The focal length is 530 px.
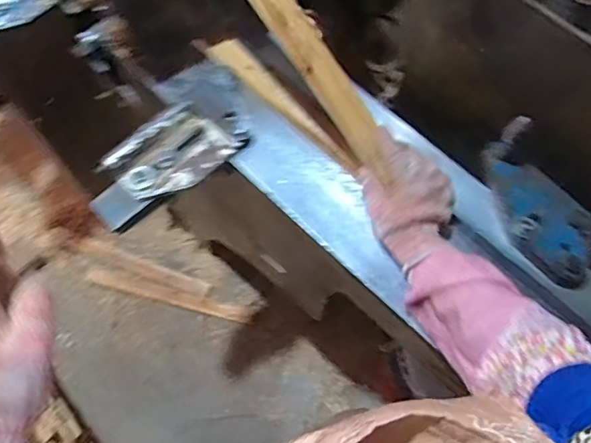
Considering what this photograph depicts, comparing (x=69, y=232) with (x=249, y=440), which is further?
(x=69, y=232)

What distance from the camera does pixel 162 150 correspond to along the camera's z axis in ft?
2.36

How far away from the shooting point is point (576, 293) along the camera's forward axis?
61.2cm

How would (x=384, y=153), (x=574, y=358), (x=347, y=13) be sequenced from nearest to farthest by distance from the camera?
(x=574, y=358) < (x=384, y=153) < (x=347, y=13)

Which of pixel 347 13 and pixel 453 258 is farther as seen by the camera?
pixel 347 13

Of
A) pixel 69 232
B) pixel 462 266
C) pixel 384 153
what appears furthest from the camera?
pixel 69 232

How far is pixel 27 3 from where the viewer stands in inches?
32.55

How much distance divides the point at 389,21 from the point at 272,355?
0.87m

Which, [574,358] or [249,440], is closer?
[574,358]

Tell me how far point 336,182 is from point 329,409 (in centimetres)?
79.6

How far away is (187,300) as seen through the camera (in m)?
1.42

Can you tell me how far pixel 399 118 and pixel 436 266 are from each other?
0.23m

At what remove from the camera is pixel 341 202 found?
2.298ft

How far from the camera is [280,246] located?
0.88 metres

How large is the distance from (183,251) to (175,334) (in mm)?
230

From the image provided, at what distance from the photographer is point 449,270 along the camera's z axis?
577 mm

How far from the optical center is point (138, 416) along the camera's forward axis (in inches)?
52.35

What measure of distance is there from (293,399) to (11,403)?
43.23 inches

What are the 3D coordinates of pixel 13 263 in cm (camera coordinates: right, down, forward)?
(-76.8, 11.4, 142.5)

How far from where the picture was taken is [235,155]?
28.66 inches

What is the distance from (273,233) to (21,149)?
125.6 cm

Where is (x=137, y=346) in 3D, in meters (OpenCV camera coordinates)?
(-0.417, 0.331, 1.394)

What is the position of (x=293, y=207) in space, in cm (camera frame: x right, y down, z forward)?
(-0.3, -1.8, 69.3)
